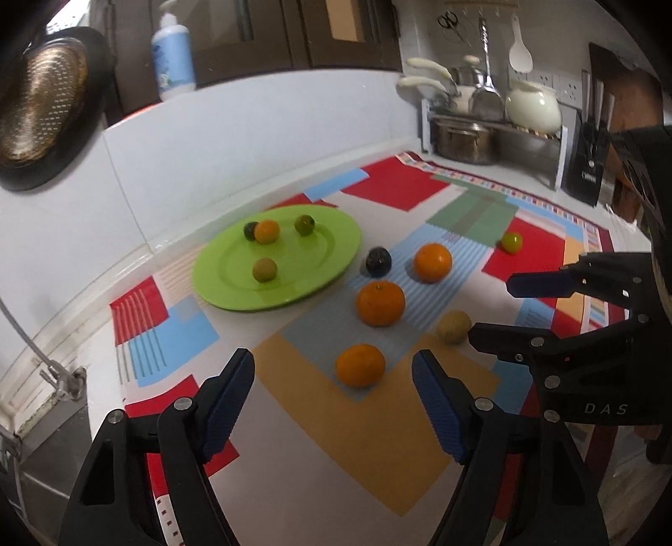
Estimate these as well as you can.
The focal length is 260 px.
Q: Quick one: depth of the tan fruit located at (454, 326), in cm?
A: Roughly 18.5 cm.
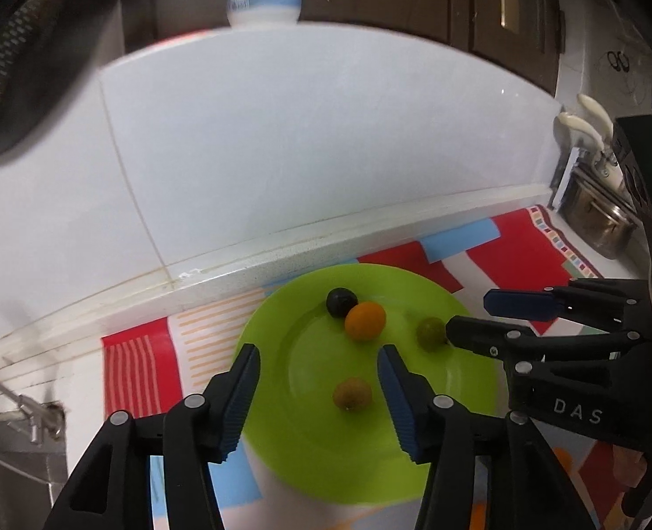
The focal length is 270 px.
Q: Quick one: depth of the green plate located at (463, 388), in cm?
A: Roughly 18.3 cm.
